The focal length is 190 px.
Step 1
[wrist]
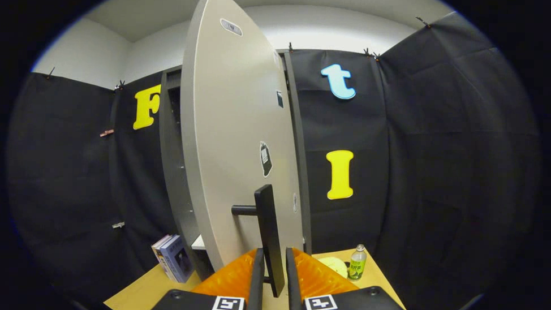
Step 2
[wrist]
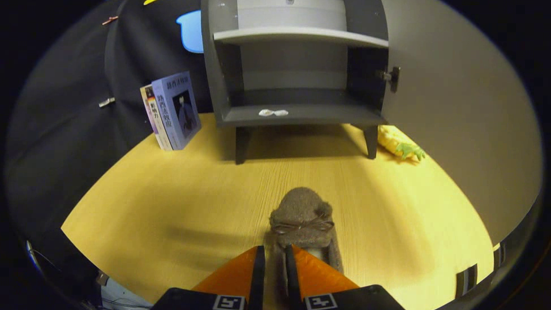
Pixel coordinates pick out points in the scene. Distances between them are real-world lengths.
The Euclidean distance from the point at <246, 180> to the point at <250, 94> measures 30.2 cm.
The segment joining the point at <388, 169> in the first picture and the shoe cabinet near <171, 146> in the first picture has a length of 114.3 cm.
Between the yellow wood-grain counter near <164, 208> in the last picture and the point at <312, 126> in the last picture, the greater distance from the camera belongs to the point at <312, 126> in the last picture.
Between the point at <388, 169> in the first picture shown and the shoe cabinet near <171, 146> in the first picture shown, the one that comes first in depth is the shoe cabinet near <171, 146> in the first picture shown.
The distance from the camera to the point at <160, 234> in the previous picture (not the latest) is 81.1 cm.
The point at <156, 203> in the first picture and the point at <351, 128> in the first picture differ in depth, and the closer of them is the point at <156, 203> in the first picture.
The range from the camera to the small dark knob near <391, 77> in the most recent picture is 26.9 cm.
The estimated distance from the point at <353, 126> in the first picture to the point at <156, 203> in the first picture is 121.1 cm.
